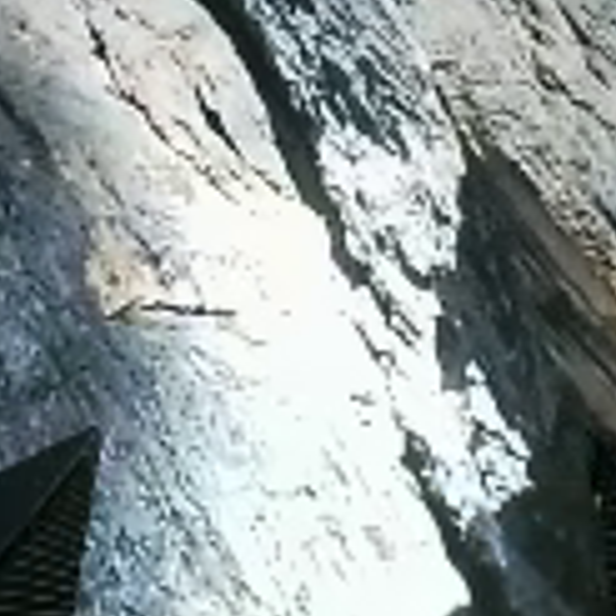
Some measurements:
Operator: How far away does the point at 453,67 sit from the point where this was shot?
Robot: Roughly 17 in from the viewpoint.
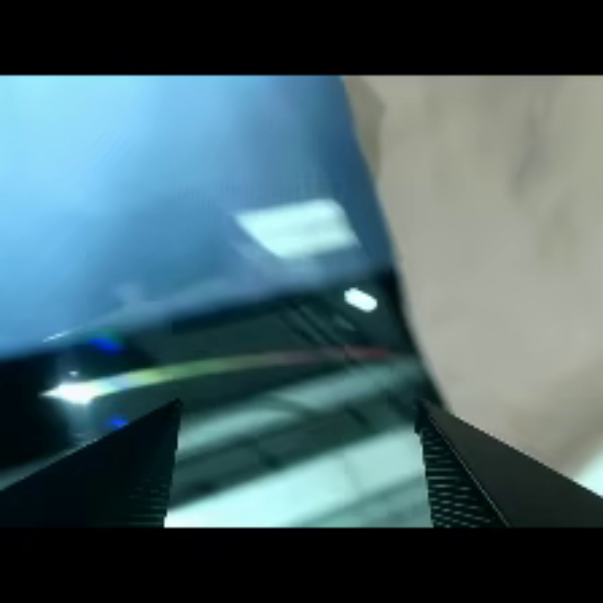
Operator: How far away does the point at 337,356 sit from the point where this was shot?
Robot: Roughly 8 in from the viewpoint.
